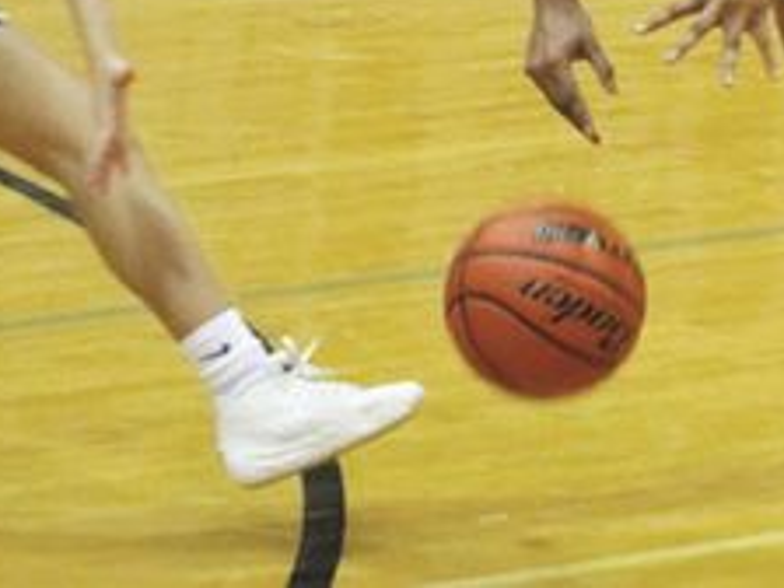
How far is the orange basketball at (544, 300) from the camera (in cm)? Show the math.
Opposite edges: (443, 300), (647, 300)
True size ≈ 26.8 cm
Apparent size = 647 − 443 = 204 px
Focal length ≈ 9310 px
Distance from the camera = focal length × true size ÷ apparent size = 9310 × 26.8 ÷ 204 = 1223.1 cm
